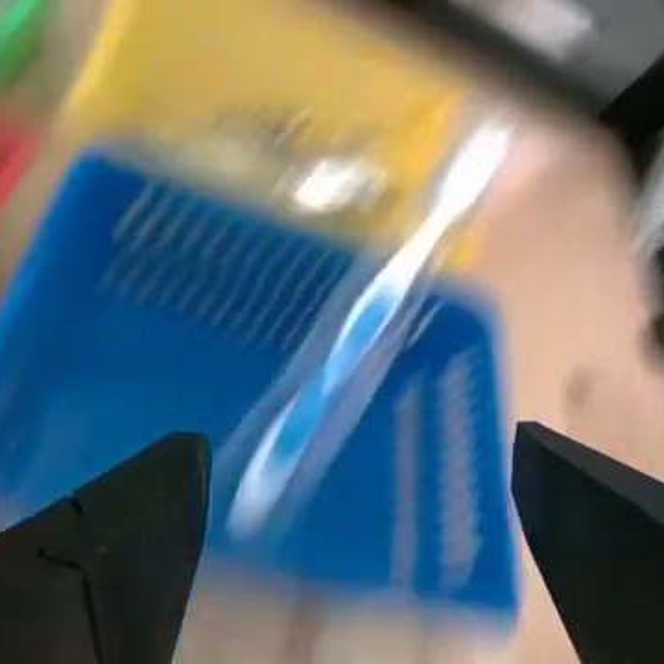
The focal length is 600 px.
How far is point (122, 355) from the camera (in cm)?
21.1
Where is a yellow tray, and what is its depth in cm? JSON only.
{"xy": [192, 58], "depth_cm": 26.4}
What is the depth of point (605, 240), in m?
0.421
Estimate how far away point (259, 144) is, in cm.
28.4
